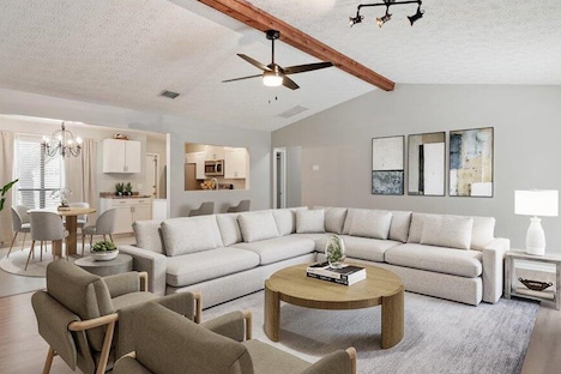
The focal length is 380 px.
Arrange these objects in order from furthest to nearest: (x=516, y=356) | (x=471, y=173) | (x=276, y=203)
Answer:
(x=276, y=203) → (x=471, y=173) → (x=516, y=356)

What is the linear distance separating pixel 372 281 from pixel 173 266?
1871mm

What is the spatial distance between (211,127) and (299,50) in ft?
10.1

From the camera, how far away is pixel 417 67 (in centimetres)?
567

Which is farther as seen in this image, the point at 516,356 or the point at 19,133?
the point at 19,133

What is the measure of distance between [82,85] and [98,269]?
2952mm

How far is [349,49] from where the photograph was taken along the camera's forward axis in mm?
5111

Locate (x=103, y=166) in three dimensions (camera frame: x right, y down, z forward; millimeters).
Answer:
(-3812, -452, 7801)

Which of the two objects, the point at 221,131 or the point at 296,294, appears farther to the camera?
the point at 221,131

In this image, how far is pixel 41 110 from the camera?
504 centimetres

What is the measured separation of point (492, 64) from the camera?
498 centimetres

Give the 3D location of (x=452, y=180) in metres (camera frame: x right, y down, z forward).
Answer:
(2.83, -0.12, 6.47)

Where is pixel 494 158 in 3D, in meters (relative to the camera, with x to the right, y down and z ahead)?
(3.28, -0.44, 6.06)

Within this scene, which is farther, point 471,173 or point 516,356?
point 471,173

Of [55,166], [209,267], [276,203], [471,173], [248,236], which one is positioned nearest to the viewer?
[209,267]

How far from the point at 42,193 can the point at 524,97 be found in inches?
340

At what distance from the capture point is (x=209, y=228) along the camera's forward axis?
4.47m

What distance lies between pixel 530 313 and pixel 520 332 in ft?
1.96

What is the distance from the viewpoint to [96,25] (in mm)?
3651

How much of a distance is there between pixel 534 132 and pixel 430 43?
2.45 m

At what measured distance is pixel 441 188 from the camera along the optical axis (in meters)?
6.60

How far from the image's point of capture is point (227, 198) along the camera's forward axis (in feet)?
26.9

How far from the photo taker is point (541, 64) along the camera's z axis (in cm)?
469
